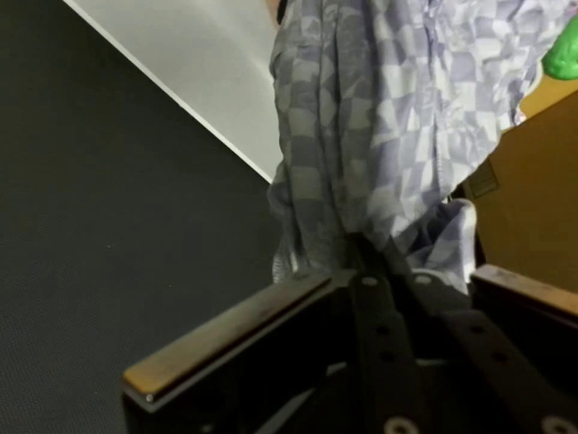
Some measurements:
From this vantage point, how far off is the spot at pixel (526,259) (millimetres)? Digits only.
558
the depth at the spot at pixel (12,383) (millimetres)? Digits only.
341
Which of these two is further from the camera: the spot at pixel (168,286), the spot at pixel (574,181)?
spot at pixel (574,181)
